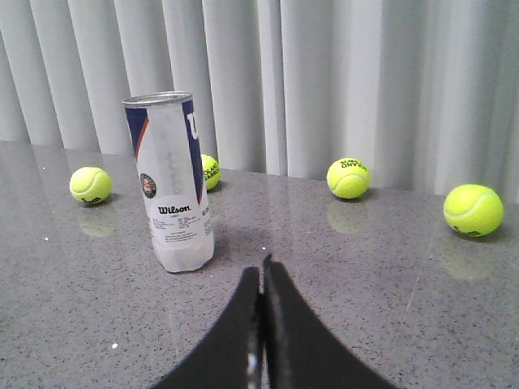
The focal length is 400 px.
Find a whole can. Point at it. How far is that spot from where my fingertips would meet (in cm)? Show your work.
Where the fingertips would meet: at (267, 294), depth ≈ 11.7 cm
Whole can: at (160, 117), depth ≈ 40.5 cm
Ahead = object depth - fingertip depth = 40.5 - 11.7 = 28.8 cm
Right of the fingertips ≈ -10.0 cm
Down from the fingertips ≈ -10.0 cm
Total distance = √(ahead² + right² + down²) = √(28.8² + (-10.0)² + (-10.0)²) = 32.1 cm
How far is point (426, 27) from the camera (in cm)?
60.9
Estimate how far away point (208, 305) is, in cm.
42.7
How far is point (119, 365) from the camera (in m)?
0.358
